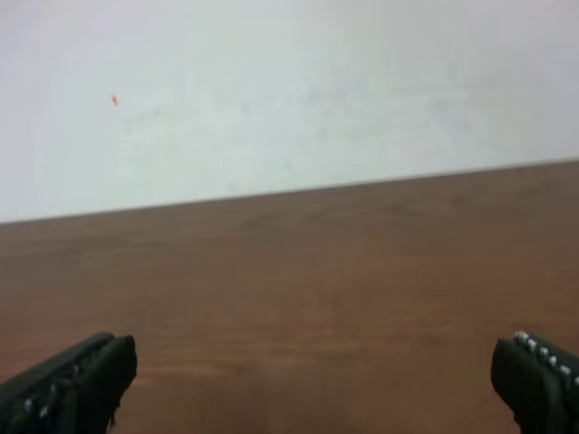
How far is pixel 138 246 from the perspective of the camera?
523 millimetres

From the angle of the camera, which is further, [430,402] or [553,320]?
[553,320]

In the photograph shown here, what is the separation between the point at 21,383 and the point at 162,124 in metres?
0.545

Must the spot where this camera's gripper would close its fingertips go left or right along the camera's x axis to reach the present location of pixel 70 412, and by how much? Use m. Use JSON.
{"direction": "left", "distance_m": 0.047}

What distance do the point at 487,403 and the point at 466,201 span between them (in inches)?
12.91

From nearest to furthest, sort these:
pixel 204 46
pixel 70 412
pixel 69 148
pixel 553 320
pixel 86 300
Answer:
pixel 70 412, pixel 553 320, pixel 86 300, pixel 204 46, pixel 69 148

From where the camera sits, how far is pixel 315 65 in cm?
54.5

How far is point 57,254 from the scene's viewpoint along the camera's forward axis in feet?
1.732

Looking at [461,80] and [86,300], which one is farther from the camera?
[461,80]

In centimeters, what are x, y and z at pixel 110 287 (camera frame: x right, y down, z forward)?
(-19.7, 7.8, 44.6)

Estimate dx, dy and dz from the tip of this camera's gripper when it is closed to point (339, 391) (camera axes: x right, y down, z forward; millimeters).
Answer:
(32, 97, 196)

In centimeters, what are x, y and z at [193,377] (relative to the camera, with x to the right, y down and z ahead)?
(-7.7, 13.0, 32.0)

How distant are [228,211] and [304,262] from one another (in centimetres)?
18.4

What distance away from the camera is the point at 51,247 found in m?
0.547

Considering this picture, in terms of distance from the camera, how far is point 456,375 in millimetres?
290

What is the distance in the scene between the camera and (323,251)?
46.5cm

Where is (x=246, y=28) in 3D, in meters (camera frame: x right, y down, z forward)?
(-0.056, -0.251, 0.524)

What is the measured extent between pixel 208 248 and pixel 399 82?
35.8 cm

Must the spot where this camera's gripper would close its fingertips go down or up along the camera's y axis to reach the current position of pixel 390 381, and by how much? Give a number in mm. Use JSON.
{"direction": "down", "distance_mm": 92}

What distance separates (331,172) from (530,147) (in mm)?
329

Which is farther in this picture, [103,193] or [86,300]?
[103,193]

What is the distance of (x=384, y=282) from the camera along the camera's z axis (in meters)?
0.399

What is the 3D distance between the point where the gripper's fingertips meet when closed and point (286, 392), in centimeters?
22.5

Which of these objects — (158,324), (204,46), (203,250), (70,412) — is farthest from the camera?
(204,46)

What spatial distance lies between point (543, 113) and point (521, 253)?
0.304 m

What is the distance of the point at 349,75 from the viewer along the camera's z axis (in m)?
0.552

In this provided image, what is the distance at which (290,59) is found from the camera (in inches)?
21.31
